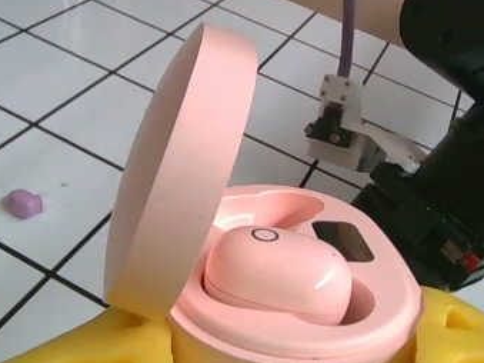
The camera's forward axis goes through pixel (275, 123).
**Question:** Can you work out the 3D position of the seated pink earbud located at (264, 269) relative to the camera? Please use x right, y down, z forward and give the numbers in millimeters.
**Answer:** -2, 20, 79

